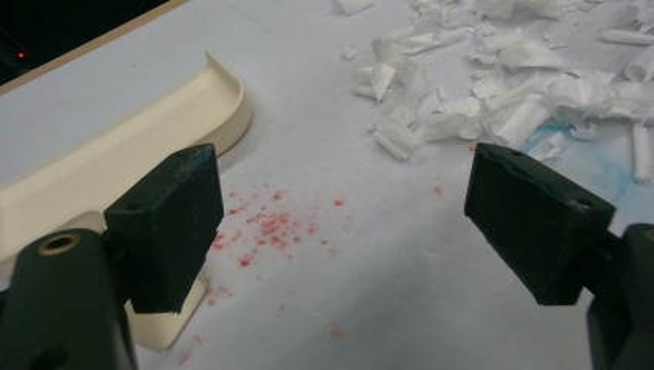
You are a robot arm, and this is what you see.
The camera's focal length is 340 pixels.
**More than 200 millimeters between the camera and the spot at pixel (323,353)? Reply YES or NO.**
NO

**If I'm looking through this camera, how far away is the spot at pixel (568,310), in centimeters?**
Approximately 11.1 centimeters.

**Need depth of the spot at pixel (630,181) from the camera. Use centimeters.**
Roughly 13.3 centimeters from the viewpoint.

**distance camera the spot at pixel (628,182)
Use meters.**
Looks like 0.133 meters.

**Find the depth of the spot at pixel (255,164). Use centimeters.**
Close to 18.7 centimeters.

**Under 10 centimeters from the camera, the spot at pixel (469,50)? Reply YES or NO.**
NO

